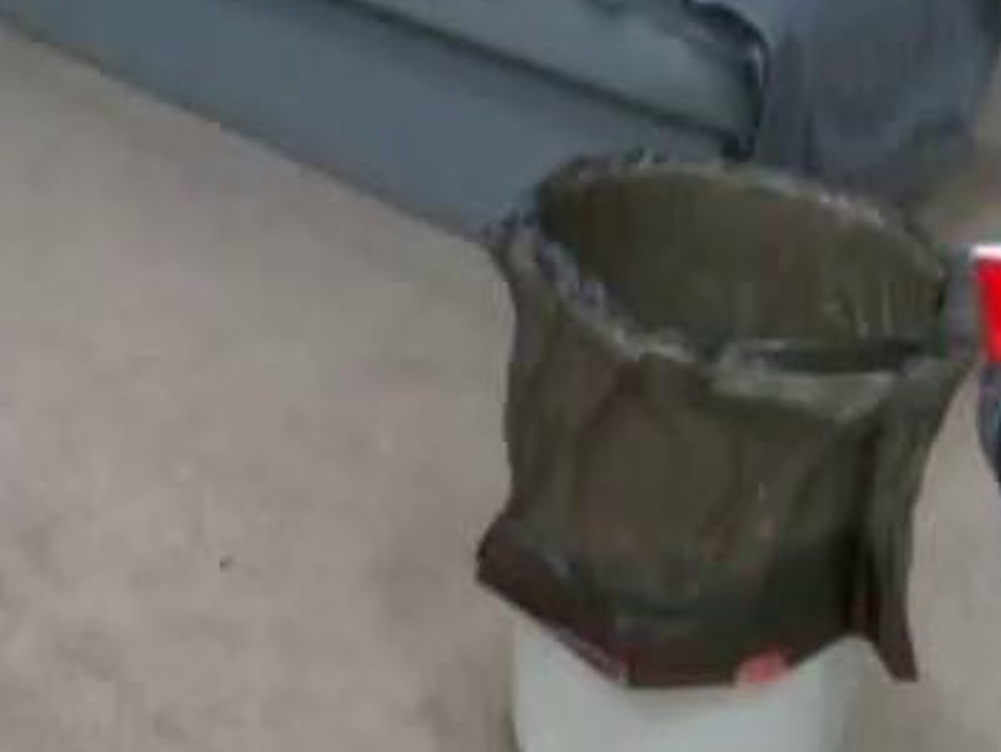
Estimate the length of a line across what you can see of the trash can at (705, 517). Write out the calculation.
Actual size ≈ 20.1 cm
Opposite edges: (504, 511), (913, 525)
Size in the image = √((913 − 504)² + (525 − 511)²) = 409 px
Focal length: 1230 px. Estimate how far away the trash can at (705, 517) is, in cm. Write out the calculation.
Distance = focal length × actual size / size in the image = 1230 × 20.1 / 409 = 60.4 cm
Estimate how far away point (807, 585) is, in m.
0.587
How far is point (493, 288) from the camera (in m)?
1.251
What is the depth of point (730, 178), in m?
0.746
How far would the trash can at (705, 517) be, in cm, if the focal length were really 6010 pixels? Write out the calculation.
Distance = focal length × actual size / size in the image = 6010 × 20.1 / 409 = 295.4 cm
